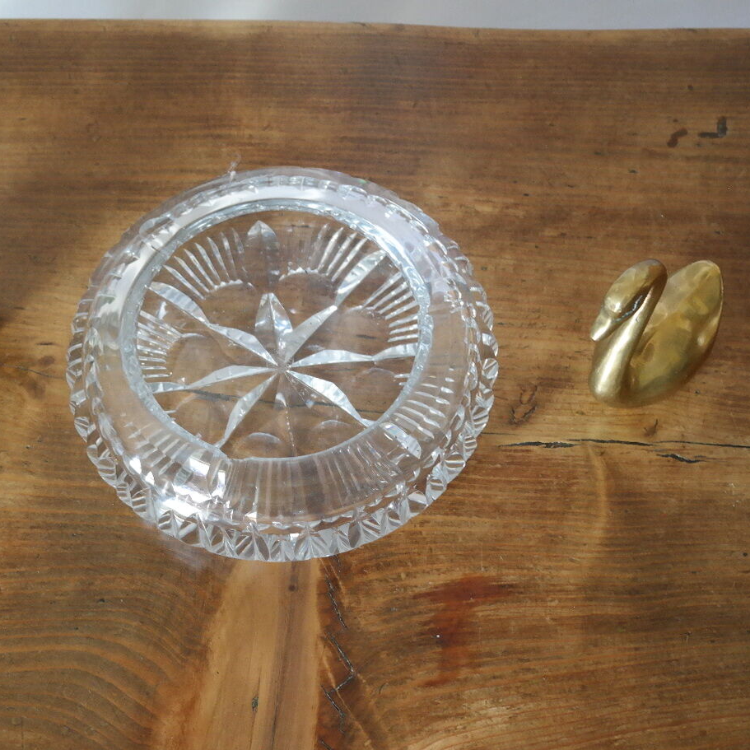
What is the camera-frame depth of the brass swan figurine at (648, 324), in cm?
74.4
